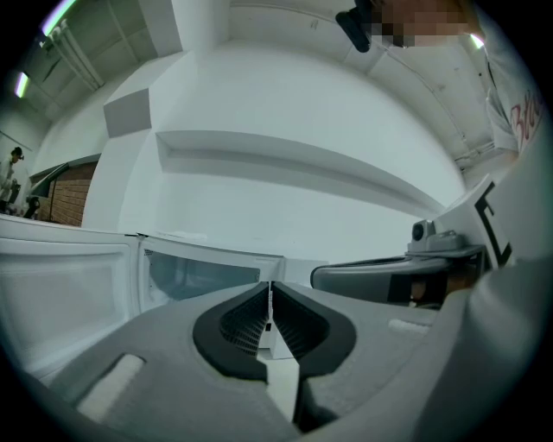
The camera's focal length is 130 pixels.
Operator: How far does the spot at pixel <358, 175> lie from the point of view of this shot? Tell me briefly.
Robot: About 73.3 centimeters.
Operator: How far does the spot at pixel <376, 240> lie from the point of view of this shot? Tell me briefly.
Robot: About 72.2 centimeters.
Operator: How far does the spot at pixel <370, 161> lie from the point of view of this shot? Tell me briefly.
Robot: About 59.8 centimeters.
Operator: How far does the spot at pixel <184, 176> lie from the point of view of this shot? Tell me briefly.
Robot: About 61.1 centimeters.
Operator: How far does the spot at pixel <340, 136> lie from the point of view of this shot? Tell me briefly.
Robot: About 58.8 centimeters.
